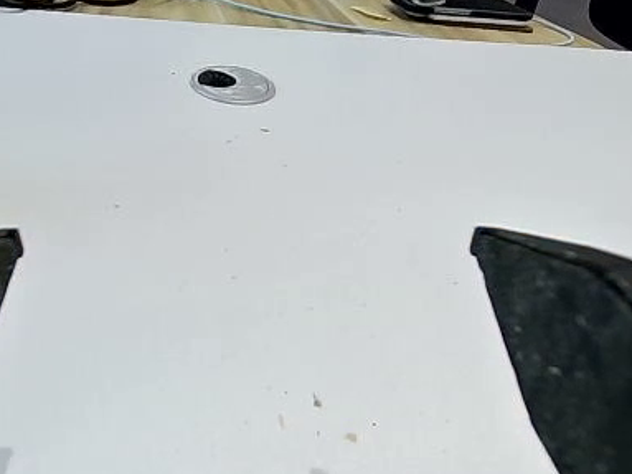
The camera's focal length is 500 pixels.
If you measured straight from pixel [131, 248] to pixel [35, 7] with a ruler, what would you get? About 12.5 inches, straight-line.
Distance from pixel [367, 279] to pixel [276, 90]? Close to 7.1 inches.
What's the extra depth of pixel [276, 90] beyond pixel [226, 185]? Close to 3.9 inches.
